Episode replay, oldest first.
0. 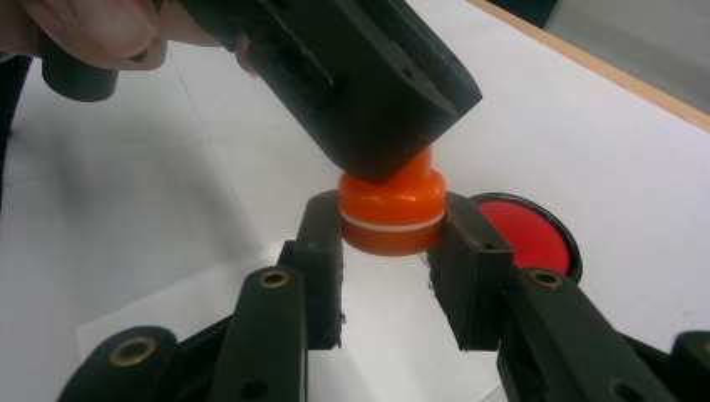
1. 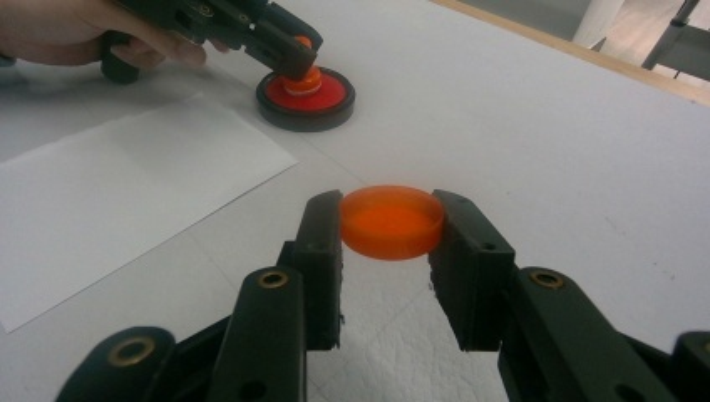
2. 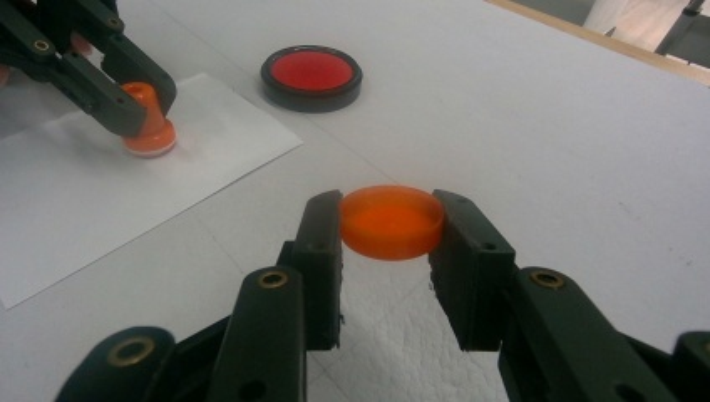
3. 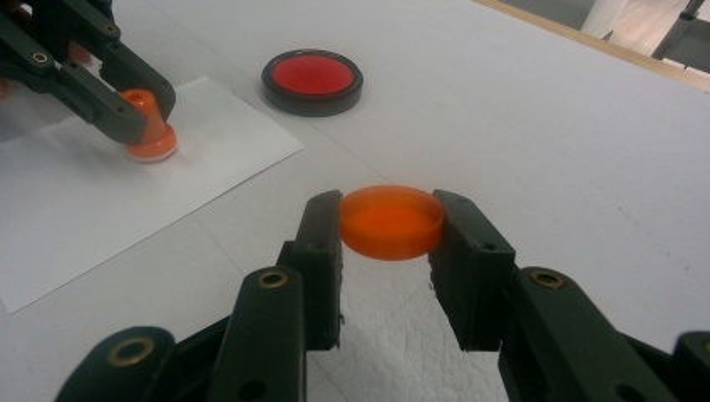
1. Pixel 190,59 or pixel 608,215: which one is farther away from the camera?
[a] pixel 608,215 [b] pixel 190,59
b
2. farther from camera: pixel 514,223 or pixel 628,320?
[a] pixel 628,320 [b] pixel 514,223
b
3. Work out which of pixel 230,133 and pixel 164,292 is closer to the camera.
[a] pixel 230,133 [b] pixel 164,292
b
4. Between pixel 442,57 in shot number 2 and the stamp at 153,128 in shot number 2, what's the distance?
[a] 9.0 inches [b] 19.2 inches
a
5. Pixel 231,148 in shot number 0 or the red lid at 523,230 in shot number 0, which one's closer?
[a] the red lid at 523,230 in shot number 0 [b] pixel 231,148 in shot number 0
a
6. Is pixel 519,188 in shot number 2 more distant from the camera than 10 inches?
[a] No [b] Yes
a
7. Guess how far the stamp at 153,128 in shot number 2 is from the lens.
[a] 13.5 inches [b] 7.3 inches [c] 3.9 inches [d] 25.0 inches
b
